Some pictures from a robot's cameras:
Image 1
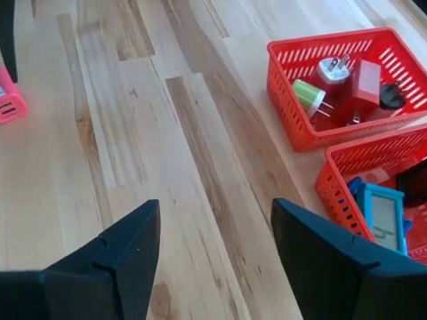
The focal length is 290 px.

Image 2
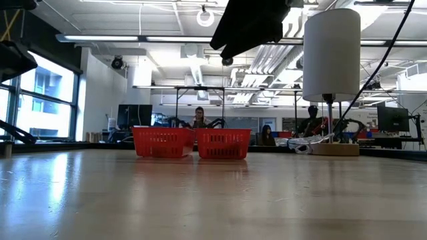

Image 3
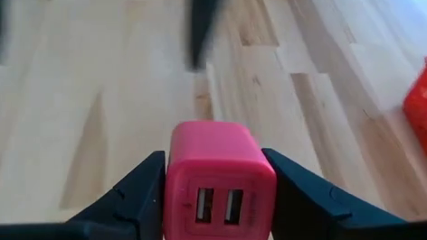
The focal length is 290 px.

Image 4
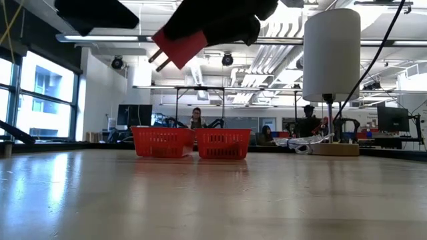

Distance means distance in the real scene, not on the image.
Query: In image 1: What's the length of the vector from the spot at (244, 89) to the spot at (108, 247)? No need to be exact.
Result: Just about 30 cm.
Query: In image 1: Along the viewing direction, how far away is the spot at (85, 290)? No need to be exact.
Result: Roughly 5 cm.
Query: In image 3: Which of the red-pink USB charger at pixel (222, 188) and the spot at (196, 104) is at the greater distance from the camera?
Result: The spot at (196, 104) sits farther back.
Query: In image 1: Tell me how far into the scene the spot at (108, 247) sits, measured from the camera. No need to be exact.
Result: Its depth is about 7 cm.
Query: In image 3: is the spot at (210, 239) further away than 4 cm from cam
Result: Yes
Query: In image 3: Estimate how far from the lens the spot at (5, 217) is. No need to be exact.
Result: About 20 cm.
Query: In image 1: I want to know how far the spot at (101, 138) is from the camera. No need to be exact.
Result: The camera is 28 cm from the spot at (101, 138).
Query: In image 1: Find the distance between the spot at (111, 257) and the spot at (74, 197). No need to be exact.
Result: ~22 cm
